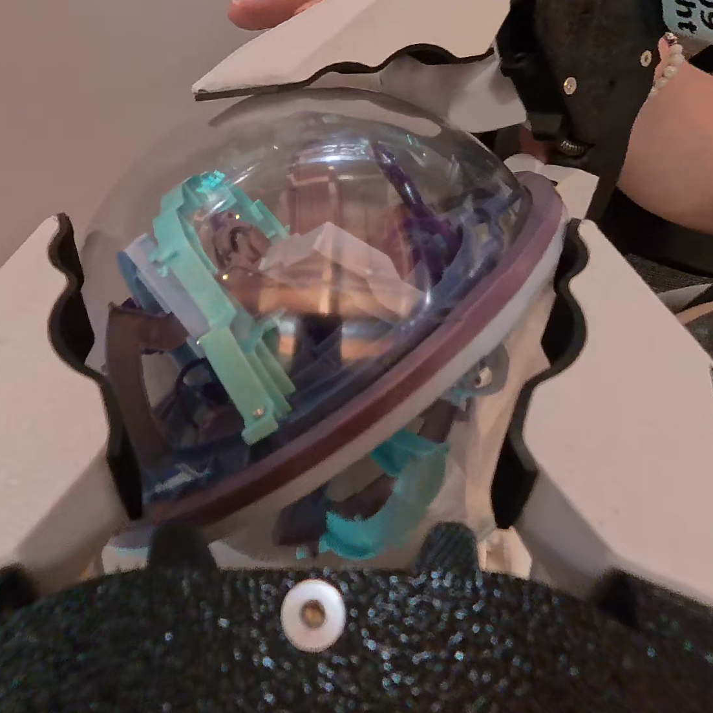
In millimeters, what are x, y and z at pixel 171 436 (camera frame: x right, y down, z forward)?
(-38, 15, 109)

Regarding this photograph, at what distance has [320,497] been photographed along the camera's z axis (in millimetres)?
121

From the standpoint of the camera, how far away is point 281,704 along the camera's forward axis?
1.99 inches

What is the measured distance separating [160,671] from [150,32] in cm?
30.6

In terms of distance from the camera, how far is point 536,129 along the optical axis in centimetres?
18.9

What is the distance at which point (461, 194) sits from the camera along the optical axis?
0.395 feet

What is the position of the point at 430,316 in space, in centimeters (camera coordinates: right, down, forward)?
(1.4, -0.9, 10.5)

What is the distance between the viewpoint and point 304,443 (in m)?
0.09

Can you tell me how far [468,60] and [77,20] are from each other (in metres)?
0.22

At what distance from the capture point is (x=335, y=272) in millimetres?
107

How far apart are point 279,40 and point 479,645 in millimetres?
135

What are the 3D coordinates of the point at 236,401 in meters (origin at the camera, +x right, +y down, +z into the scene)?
(-0.023, 0.007, 0.101)

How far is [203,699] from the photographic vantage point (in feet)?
0.17

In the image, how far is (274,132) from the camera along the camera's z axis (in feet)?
0.39

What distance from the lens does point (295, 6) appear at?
0.620 ft
